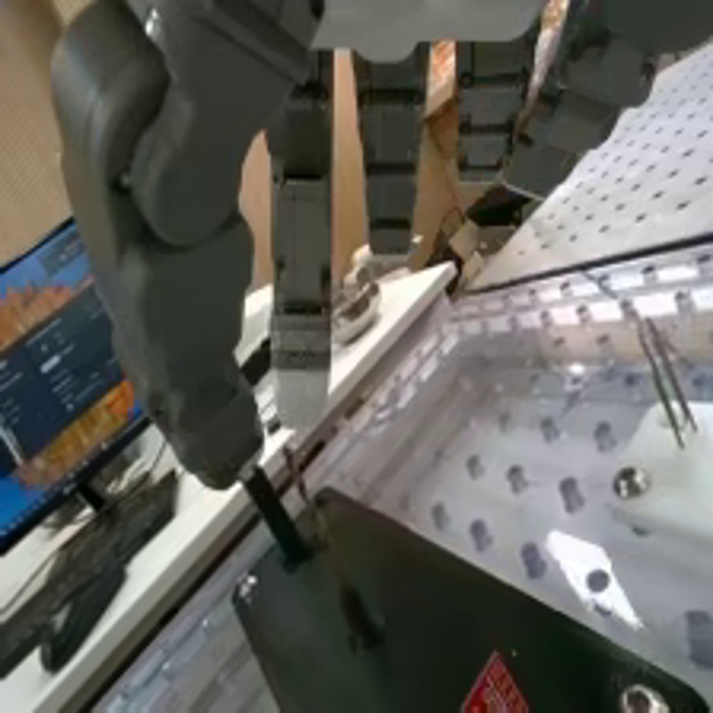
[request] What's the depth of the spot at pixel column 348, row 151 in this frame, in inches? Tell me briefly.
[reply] Maybe 117.4 inches.
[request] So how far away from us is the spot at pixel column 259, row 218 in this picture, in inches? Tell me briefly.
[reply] 100.0 inches or so.
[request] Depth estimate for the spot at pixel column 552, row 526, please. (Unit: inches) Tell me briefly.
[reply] Depth: 5.9 inches.
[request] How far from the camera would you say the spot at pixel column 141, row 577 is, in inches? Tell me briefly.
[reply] The camera is 21.5 inches from the spot at pixel column 141, row 577.
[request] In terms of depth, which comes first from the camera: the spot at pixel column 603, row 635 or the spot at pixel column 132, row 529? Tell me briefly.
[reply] The spot at pixel column 603, row 635.
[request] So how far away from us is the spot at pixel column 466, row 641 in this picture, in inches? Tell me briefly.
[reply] About 5.0 inches from the camera.
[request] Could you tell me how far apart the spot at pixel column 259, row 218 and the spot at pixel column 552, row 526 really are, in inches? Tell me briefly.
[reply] It comes to 100.9 inches.
